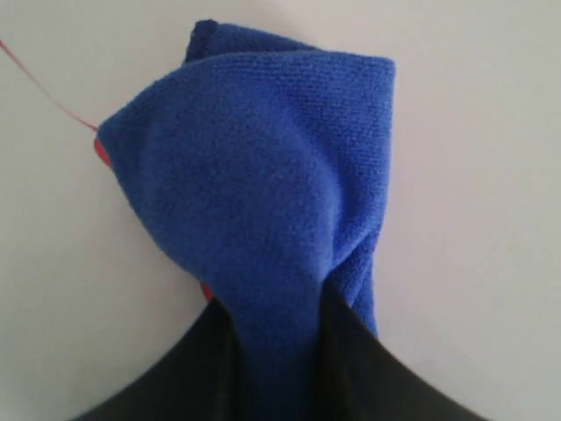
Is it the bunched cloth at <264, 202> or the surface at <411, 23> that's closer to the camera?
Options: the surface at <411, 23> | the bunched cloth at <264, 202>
the bunched cloth at <264, 202>

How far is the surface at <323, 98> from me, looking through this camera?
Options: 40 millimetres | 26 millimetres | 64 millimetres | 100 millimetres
100 millimetres

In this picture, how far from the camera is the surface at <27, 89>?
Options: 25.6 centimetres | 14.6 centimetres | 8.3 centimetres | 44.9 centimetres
14.6 centimetres

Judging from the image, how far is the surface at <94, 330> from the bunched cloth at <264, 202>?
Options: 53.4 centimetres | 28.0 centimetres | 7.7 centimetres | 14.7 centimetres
7.7 centimetres

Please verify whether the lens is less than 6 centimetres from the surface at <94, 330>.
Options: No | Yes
No

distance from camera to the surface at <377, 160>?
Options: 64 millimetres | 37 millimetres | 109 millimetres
109 millimetres

